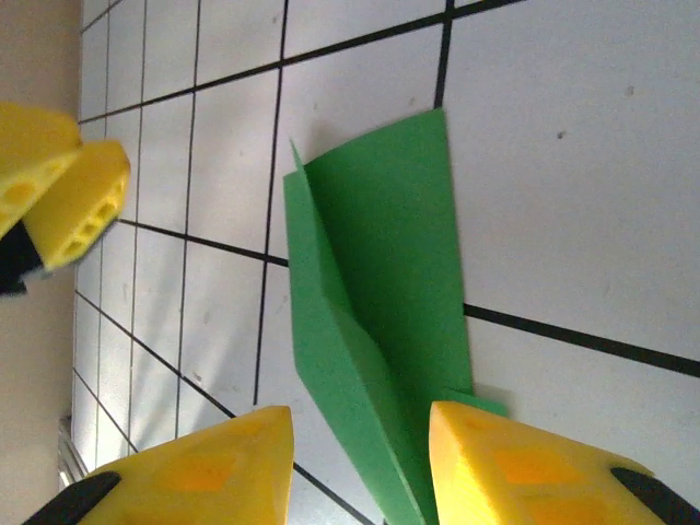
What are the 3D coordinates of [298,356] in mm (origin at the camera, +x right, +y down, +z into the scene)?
(-25, 43, 212)

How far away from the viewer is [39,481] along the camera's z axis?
1.969 feet

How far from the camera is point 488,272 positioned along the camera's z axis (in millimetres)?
141

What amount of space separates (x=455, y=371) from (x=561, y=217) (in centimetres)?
6.2

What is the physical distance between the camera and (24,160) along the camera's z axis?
144 millimetres

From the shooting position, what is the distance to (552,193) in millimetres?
126

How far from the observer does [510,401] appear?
0.137m

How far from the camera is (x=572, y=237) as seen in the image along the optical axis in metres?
0.122

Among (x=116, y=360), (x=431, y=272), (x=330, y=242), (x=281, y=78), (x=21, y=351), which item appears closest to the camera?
(x=431, y=272)

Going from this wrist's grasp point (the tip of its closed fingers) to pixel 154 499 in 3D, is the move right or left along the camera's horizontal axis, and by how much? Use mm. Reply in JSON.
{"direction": "left", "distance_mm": 29}

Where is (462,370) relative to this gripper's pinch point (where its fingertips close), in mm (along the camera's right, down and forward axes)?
(36, 1, 55)

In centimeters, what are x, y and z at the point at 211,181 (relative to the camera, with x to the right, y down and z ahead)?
(-8.8, -5.5, 27.4)

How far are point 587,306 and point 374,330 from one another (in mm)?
81

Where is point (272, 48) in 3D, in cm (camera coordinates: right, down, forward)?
(-4.0, -11.4, 22.5)

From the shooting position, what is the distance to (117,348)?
41.8 centimetres

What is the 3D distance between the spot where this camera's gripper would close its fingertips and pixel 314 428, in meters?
0.122

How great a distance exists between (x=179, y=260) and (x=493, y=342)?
0.241 m

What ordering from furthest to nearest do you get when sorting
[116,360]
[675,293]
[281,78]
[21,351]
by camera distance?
[21,351] > [116,360] > [281,78] > [675,293]

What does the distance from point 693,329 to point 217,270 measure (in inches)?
9.34

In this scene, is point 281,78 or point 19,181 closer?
point 19,181

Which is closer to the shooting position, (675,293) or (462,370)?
(675,293)

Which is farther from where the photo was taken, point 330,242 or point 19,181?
point 330,242

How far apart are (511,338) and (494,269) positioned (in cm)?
2.2

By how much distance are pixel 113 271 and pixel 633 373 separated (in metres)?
0.437

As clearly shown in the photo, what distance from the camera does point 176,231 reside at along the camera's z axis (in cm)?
31.3

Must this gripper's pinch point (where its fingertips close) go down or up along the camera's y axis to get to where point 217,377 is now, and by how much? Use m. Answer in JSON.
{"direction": "down", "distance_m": 0.036}

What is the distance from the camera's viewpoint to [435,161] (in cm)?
15.4
